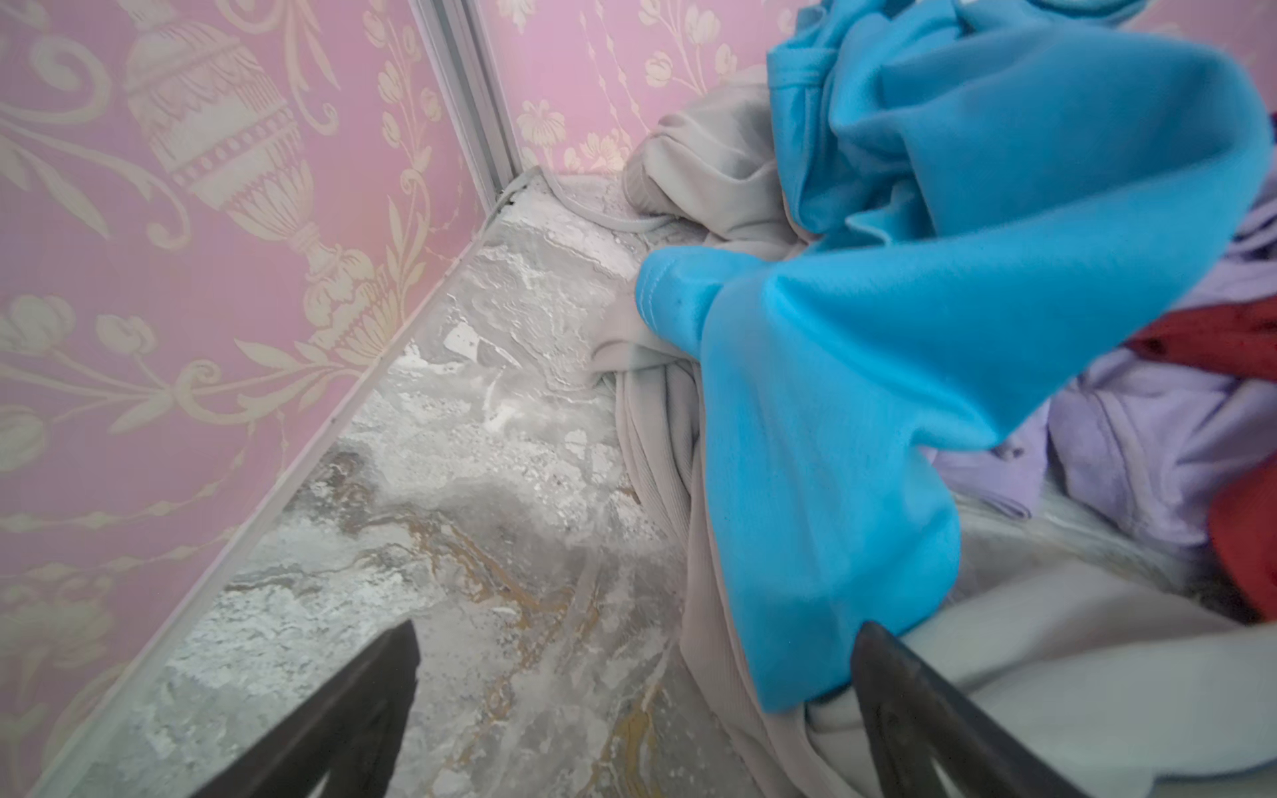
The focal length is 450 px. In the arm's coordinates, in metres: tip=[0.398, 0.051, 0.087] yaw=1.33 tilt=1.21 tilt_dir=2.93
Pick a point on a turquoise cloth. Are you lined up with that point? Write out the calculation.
Turquoise cloth: pixel (899, 347)
Spot straight below the gripper: (651, 716)
Gap right in the image ≈ 0.066 m
Gap up in the image ≈ 0.051 m
Image right, in the arm's axes = (cos(yaw), sin(yaw)) = (cos(1.33), sin(1.33)) = (0.238, 0.971)
Image up, in the arm's axes = (-sin(yaw), cos(yaw)) = (-0.971, 0.238)
Move = gap right × image right + gap up × image up = 0.066 × (0.238, 0.971) + 0.051 × (-0.971, 0.238) = (-0.034, 0.076) m
New position = tip + move = (0.398, 0.051) + (-0.034, 0.076) = (0.364, 0.127) m
Length of the move = √((-0.034)² + 0.076²) = 0.083 m
Lined up (within 0.02 m)? 0.083 ≥ 0.02, so no
